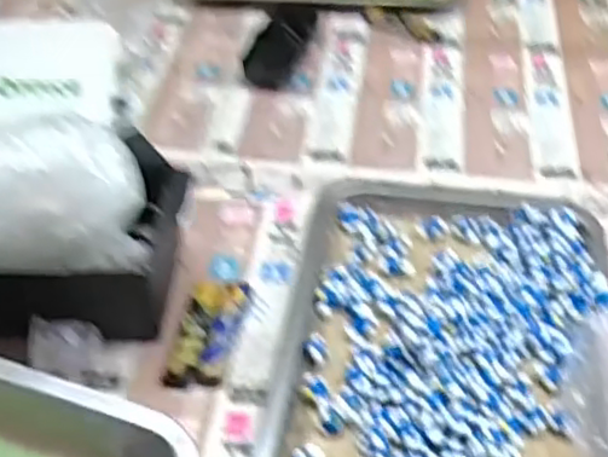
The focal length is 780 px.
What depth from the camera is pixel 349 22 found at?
814 mm

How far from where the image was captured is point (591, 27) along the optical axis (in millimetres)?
802

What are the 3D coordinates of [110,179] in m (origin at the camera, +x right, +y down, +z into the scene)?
(-0.107, -0.027, 0.443)

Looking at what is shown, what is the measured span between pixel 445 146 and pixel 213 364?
29.4 cm

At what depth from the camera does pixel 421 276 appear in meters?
0.549

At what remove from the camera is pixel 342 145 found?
0.673 metres

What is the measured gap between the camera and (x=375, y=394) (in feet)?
1.545

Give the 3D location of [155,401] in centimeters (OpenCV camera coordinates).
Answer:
(-9.2, 10.8, 48.5)

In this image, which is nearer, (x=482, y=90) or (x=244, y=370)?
(x=244, y=370)

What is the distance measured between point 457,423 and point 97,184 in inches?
9.53

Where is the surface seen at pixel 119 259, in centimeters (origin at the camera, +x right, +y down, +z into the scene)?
(-10.8, 1.8, 46.3)

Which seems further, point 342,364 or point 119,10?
point 119,10

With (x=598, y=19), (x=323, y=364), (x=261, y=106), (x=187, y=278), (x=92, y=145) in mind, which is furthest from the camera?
(x=598, y=19)

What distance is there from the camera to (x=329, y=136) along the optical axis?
683 mm

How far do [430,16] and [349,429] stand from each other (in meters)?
0.506

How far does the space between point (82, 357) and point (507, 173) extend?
1.187ft

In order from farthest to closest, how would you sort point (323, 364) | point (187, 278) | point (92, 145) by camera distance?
point (187, 278) > point (323, 364) > point (92, 145)

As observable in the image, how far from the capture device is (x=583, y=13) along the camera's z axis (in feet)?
2.700

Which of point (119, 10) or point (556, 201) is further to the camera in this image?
point (119, 10)

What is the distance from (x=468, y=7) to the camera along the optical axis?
0.836m

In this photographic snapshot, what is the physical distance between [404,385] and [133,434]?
16.2cm

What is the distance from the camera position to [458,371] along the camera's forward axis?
46.2 centimetres

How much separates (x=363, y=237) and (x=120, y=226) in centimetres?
19.0
